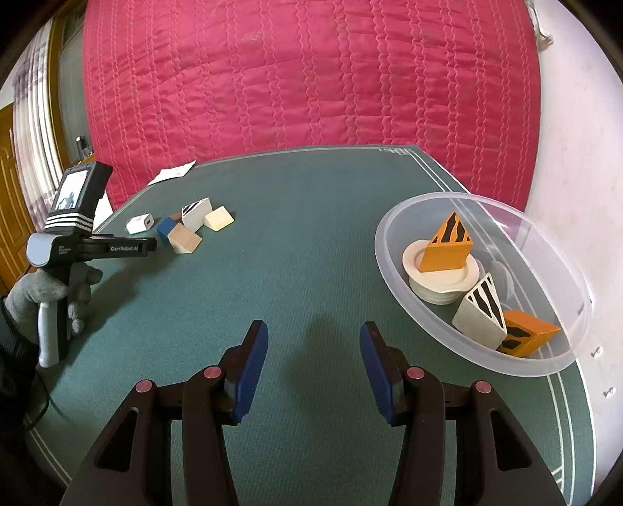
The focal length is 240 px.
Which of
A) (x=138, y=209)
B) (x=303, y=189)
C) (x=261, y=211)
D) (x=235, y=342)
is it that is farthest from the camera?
(x=138, y=209)

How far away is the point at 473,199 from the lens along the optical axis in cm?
23.6

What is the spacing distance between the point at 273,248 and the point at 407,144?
554 mm

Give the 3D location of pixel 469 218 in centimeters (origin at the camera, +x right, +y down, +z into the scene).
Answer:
(19.1, -5.4, 24.4)

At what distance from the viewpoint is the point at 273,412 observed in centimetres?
12.4

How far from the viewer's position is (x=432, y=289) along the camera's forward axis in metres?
0.157

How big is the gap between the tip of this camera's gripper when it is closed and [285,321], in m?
0.054

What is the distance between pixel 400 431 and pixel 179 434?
5.44 inches

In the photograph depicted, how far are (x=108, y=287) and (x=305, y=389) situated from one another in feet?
0.932

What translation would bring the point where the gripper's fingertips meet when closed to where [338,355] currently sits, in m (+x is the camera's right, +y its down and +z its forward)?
(0.016, 0.025, 0.022)

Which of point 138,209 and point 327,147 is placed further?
point 327,147

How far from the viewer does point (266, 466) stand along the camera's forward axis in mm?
97

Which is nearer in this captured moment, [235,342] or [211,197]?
[235,342]

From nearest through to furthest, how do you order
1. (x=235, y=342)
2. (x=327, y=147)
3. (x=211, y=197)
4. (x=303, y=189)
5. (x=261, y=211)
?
(x=235, y=342), (x=261, y=211), (x=303, y=189), (x=211, y=197), (x=327, y=147)

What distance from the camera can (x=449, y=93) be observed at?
0.464 meters

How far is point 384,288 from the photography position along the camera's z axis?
0.194 m

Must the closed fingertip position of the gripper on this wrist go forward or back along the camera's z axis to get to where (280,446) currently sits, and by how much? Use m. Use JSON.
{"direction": "back", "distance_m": 0.022}

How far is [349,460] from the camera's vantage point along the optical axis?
97 millimetres

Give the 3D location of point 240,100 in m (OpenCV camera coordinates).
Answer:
(-0.203, -0.463, 0.545)

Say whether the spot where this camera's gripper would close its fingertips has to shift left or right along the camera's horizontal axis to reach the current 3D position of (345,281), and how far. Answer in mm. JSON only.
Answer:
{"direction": "right", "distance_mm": 27}

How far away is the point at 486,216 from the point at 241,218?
0.321 meters

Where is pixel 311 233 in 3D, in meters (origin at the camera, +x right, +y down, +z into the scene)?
(-0.001, -0.033, 0.267)

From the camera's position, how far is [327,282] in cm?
20.6

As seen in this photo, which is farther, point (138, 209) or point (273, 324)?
point (138, 209)

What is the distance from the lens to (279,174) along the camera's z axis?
0.439m

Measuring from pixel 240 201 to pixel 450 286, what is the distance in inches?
12.49

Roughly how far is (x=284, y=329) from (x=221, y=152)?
657mm
